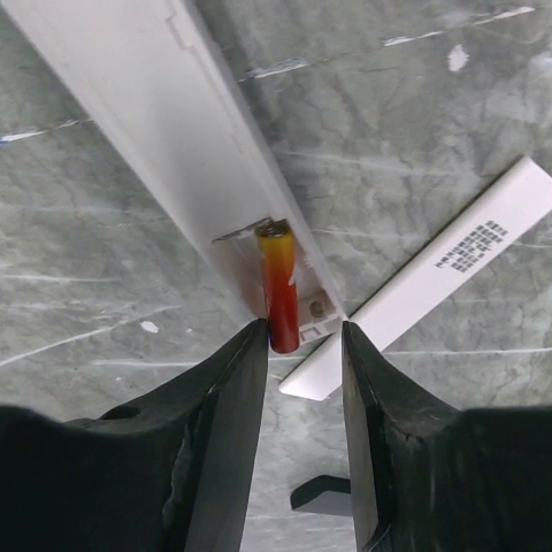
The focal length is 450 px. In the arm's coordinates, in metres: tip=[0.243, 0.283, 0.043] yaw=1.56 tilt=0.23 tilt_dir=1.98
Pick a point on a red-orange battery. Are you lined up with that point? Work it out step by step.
Red-orange battery: at (275, 235)
Where the gripper would land: (301, 330)
Error right in the picture ≈ -0.005 m
Error up in the picture ≈ 0.038 m
Picture right, in the arm's axes = (cos(yaw), sin(yaw)) = (cos(1.56), sin(1.56)) = (0.011, 1.000)
Picture up, in the arm's axes = (-sin(yaw), cos(yaw)) = (-1.000, 0.011)
Move = error right × picture right + error up × picture up = -0.005 × (0.011, 1.000) + 0.038 × (-1.000, 0.011) = (-0.038, -0.005) m
Target = tip + move = (0.243, 0.283) + (-0.038, -0.005) = (0.205, 0.278) m
Distance to move = √((-0.038)² + (-0.005)²) = 0.038 m
Lined up (within 0.02 m)? 0.038 ≥ 0.02, so no
